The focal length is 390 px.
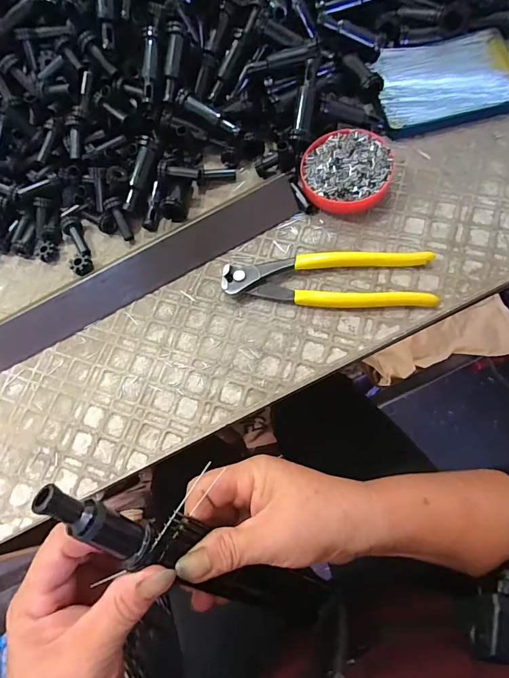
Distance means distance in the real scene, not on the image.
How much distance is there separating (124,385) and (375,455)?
331 millimetres

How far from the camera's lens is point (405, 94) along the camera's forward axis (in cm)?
37.8

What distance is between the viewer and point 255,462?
0.814 ft

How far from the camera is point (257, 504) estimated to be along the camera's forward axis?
0.237 m

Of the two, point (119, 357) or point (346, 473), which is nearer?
point (119, 357)

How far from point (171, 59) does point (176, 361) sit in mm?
280

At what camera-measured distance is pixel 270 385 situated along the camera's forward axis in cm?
30.4

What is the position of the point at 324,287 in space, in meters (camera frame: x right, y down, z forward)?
(0.058, -0.043, 0.328)

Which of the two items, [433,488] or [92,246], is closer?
[433,488]

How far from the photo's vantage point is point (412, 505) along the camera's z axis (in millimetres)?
236

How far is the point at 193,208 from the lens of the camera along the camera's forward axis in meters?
0.378

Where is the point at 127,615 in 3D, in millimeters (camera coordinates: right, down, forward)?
(-65, 140, 200)

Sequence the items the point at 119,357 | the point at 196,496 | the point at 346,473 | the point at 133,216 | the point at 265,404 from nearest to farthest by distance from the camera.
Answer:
the point at 196,496, the point at 265,404, the point at 119,357, the point at 133,216, the point at 346,473

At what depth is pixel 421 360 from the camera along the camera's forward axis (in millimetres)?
935

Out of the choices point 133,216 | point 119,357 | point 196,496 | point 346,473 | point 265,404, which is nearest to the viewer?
point 196,496

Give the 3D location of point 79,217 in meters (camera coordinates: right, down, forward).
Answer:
(-0.171, -0.119, 0.383)

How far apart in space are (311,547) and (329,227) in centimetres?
25.1

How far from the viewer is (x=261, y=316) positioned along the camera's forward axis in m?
0.326

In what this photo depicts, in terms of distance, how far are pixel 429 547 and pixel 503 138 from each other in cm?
35.0

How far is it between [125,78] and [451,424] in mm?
1039

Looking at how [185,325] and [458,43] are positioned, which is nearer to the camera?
[185,325]

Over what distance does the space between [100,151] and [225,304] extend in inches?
7.26

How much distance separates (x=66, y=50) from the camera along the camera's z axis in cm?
36.5
